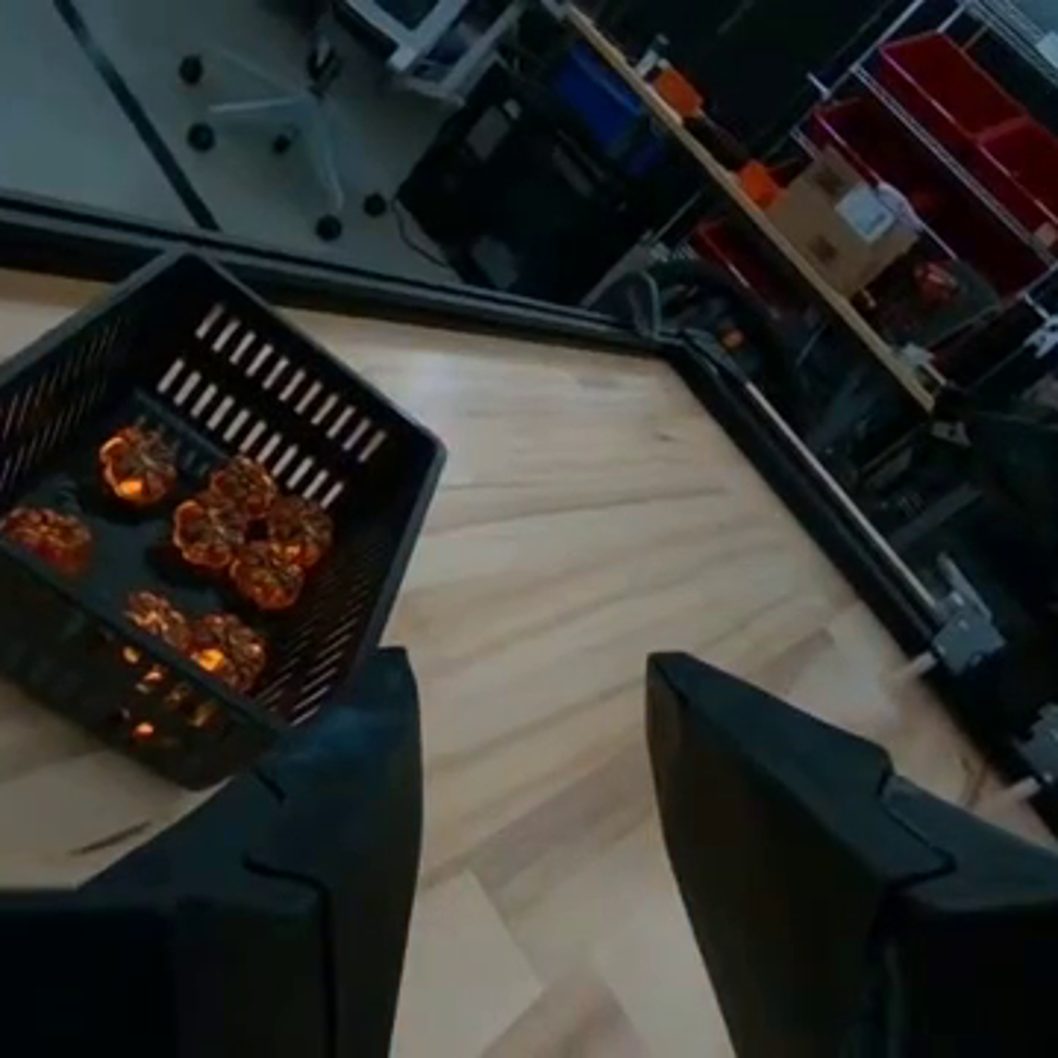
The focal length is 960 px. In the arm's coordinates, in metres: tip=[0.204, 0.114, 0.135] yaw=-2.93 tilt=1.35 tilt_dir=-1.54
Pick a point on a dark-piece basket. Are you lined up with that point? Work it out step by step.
Dark-piece basket: at (180, 354)
Going straight down, the gripper lands: below the picture
Offset right in the picture ≈ -0.046 m
Offset up in the picture ≈ 0.223 m
Picture right, in the arm's axes = (cos(yaw), sin(yaw)) = (cos(-2.93), sin(-2.93)) = (-0.978, -0.210)
Picture up, in the arm's axes = (-sin(yaw), cos(yaw)) = (0.210, -0.978)
Move = offset right · picture right + offset up · picture up = -0.046 · (-0.978, -0.210) + 0.223 · (0.210, -0.978) = (0.092, -0.208) m
Goal = tip + move = (0.204, 0.114) + (0.092, -0.208) = (0.296, -0.094) m
Length of the move = √(0.092² + (-0.208)²) = 0.227 m
Lined up (within 0.02 m)? 0.227 ≥ 0.02, so no
